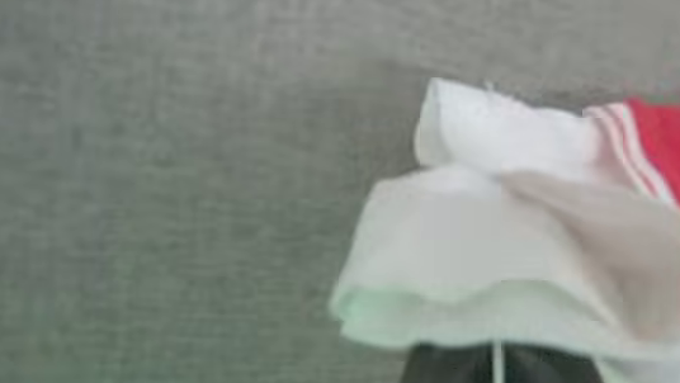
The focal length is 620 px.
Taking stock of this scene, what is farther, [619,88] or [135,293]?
[619,88]

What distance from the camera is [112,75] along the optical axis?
0.13 metres

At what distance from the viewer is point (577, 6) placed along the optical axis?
0.18 meters

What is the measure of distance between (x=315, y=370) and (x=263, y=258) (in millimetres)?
25

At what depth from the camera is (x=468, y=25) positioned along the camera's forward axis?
16.1 centimetres

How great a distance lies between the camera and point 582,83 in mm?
172

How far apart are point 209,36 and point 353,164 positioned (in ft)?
0.13

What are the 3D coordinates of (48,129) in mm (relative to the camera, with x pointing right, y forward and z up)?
(-51, 126, 11)

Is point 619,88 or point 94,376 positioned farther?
point 619,88

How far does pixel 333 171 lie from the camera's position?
14.3 cm

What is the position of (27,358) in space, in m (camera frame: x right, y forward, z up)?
(-0.051, 0.121, -0.028)

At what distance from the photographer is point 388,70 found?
0.15 metres

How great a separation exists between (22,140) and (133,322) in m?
0.04

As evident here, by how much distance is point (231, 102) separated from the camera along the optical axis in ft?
0.45

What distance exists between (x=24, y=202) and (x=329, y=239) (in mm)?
54

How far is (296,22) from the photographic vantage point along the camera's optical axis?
0.14 meters

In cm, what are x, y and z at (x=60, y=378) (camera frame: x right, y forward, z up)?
(-4.6, 12.2, -3.1)

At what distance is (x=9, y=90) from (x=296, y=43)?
0.174 ft

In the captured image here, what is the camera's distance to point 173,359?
128mm

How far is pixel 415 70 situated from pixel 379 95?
1.2cm
